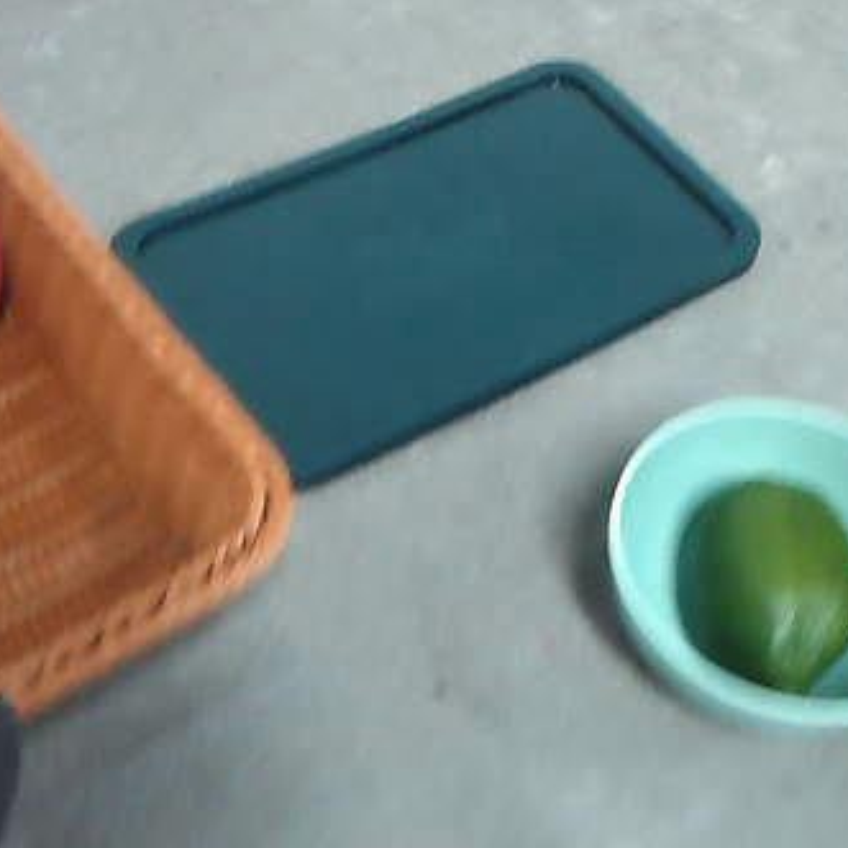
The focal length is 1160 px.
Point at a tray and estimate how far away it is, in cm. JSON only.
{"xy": [116, 498], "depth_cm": 43.6}
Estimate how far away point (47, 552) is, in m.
0.423
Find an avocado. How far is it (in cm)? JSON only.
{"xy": [767, 557], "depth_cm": 39.9}
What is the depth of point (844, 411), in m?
0.494
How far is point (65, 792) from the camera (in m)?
0.384
